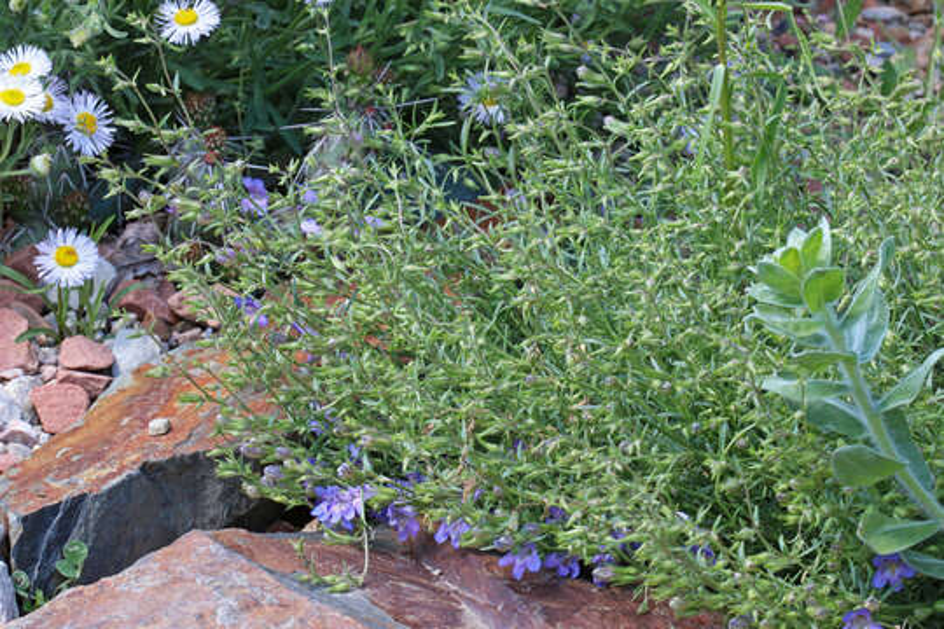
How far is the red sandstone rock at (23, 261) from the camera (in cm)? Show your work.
Edge pixels: (31, 244), (31, 281)
Actual size ≈ 11.0 cm
Size in pixels = 281 - 244 = 37 px
Focal length ≈ 1200 px
Depth = focal length * actual size / size in pixels = 1200 * 11.0 / 37 = 356.8 cm
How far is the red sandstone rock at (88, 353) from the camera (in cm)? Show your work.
Edge pixels: (58, 351), (113, 356)
Actual size ≈ 15.0 cm
Size in pixels = sqrt((113 - 58)^2 + (356 - 351)^2) = 55 px
Depth = focal length * actual size / size in pixels = 1200 * 15.0 / 55 = 327.3 cm
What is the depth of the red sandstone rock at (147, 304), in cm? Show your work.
Edge pixels: (118, 285), (176, 320)
Actual size ≈ 19.8 cm
Size in pixels = sqrt((176 - 118)^2 + (320 - 285)^2) = 68 px
Depth = focal length * actual size / size in pixels = 1200 * 19.8 / 68 = 349.4 cm
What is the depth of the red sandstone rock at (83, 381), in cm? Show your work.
Edge pixels: (56, 370), (106, 388)
Actual size ≈ 14.3 cm
Size in pixels = sqrt((106 - 56)^2 + (388 - 370)^2) = 53 px
Depth = focal length * actual size / size in pixels = 1200 * 14.3 / 53 = 323.8 cm
